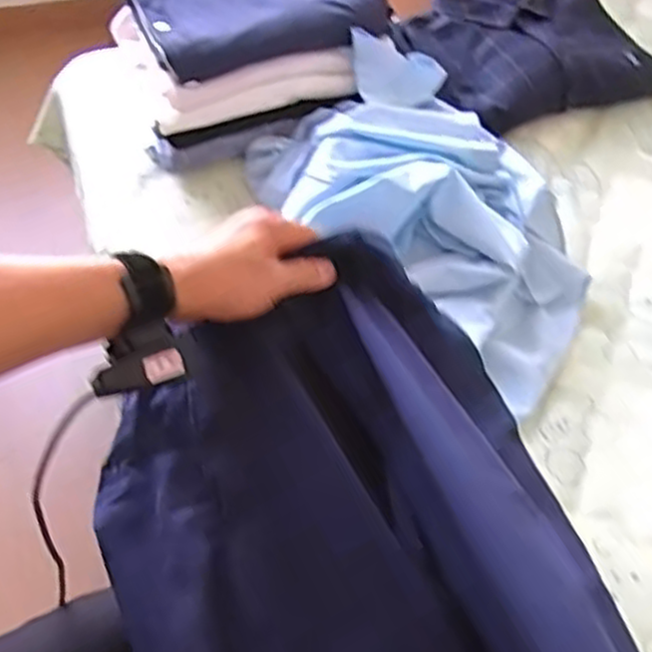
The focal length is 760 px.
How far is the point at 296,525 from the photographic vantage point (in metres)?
0.545

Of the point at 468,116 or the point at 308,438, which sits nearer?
the point at 308,438

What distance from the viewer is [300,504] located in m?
0.547

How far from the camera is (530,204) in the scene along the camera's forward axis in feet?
2.630

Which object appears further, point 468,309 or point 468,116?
point 468,116

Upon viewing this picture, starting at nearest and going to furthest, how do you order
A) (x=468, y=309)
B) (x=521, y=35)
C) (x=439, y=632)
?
(x=439, y=632)
(x=468, y=309)
(x=521, y=35)

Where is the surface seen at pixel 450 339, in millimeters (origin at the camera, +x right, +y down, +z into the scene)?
(94, 10, 583)

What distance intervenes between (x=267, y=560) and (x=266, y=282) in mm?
196

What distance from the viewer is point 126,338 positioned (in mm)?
508

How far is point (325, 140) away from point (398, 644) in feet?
1.623

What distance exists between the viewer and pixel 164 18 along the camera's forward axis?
2.812ft

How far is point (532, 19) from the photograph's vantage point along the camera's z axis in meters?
1.010

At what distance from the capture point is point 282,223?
56.2cm

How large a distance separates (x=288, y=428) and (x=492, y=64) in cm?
64.7

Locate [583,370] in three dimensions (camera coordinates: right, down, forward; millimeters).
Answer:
(254, 43, 759)

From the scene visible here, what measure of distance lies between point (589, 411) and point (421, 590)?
290mm

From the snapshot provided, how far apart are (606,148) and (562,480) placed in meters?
0.508

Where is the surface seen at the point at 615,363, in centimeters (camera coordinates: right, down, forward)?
(28.8, 3.7, 76.8)

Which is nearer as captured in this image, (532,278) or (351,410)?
(351,410)

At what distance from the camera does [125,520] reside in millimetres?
566

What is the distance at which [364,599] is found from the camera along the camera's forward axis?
53.0cm

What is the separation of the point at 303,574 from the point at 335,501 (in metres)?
0.054

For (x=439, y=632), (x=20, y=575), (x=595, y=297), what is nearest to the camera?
(x=439, y=632)
